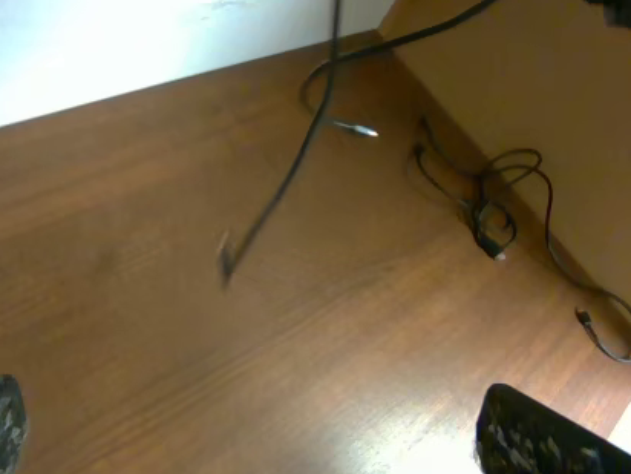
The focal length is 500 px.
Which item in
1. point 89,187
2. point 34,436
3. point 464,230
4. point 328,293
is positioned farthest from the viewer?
point 464,230

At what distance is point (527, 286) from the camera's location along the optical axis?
870mm

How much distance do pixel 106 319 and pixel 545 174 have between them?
2.592 ft

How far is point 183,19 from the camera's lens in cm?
65.0

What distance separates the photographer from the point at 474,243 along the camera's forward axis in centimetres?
86.7

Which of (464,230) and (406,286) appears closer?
(406,286)

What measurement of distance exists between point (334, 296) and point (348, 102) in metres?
0.389

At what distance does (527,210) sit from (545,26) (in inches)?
12.59

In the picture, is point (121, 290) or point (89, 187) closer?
point (121, 290)

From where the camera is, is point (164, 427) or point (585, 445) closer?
point (585, 445)

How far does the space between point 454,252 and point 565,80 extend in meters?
0.340

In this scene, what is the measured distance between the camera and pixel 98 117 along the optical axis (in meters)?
0.662

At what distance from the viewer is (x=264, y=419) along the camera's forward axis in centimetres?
56.9

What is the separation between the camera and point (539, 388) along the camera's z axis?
775 millimetres

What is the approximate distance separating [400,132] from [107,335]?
2.047 feet

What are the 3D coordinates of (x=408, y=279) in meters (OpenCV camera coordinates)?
(0.136, 0.064, 0.763)

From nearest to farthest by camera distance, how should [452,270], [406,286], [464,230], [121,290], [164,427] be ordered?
[164,427] < [121,290] < [406,286] < [452,270] < [464,230]

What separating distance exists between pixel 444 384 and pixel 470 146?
49.1cm

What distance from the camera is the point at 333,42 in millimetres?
939

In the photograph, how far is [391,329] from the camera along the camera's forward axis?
2.321 feet

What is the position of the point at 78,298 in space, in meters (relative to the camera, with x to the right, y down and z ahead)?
(-0.269, 0.070, 0.539)

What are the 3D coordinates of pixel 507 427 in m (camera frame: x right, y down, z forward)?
(0.033, 0.033, 0.090)

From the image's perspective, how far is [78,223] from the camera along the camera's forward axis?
1.901 feet
